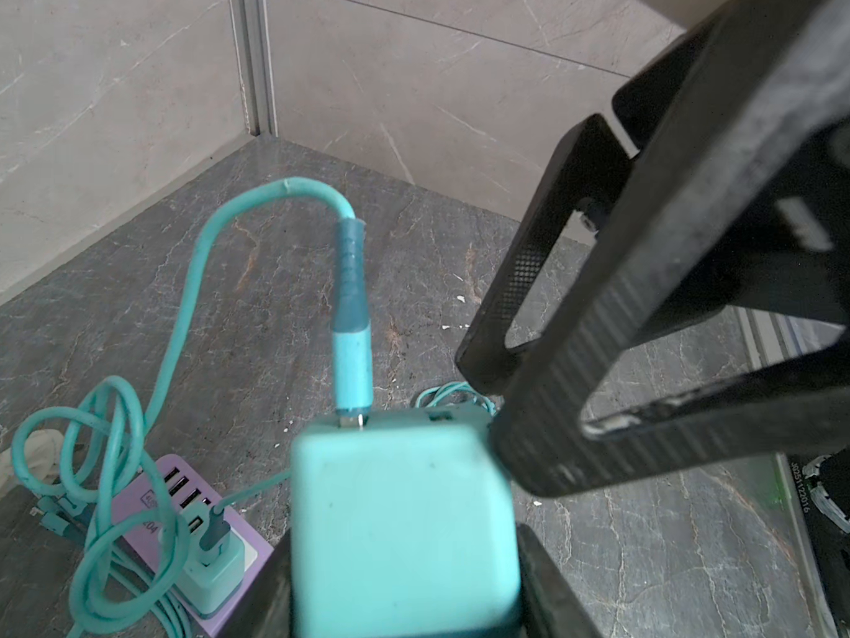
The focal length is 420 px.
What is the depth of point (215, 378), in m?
0.363
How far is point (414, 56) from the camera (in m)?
0.567
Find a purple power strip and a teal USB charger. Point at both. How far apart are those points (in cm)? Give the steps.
Purple power strip: pixel (140, 543), depth ≈ 24.9 cm
Teal USB charger: pixel (405, 556), depth ≈ 7.3 cm
Difference in the image plane ≈ 18.4 cm
Depth difference = 24.9 - 7.3 = 17.6 cm
Distance = √(difference in the image plane² + depth difference²) = √(18.4² + 17.6²) = 25.5 cm
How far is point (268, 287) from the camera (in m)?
0.440
